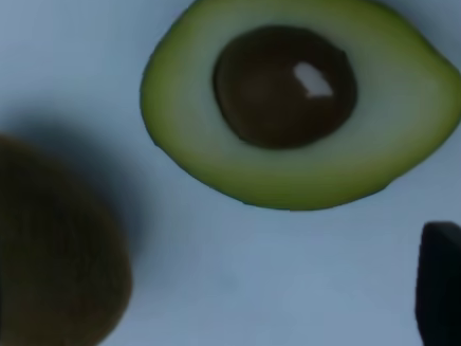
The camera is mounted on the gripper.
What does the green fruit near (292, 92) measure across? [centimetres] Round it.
8 cm wide.
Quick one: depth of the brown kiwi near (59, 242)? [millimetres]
206 mm from the camera.
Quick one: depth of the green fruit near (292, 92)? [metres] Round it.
Roughly 0.19 m from the viewpoint.
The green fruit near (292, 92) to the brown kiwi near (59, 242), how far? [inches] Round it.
~3 in
